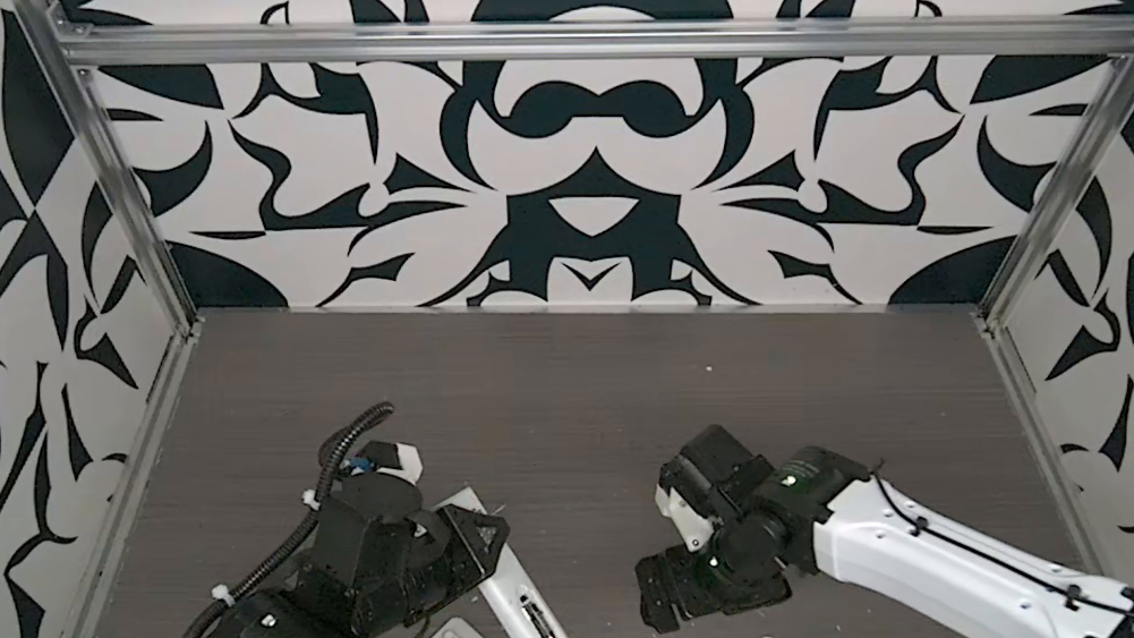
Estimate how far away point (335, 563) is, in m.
0.570
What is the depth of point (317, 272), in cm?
122.3
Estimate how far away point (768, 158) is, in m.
1.100
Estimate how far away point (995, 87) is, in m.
1.016
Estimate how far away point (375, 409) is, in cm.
58.5
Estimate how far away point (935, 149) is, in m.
1.080
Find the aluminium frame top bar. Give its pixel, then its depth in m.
(71, 40), 0.936 m
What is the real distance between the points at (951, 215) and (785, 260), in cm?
21.9
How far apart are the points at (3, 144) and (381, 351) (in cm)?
51.8
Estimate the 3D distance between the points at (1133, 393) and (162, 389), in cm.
124.4
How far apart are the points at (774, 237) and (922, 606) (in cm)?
72.9
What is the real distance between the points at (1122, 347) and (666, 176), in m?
0.579
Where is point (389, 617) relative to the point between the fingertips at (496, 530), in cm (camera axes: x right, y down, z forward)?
-6.7, 3.8, -15.9
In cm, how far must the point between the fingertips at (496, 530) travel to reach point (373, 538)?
21.6
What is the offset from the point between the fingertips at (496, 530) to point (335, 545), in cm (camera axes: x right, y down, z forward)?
-9.2, -2.3, -21.2
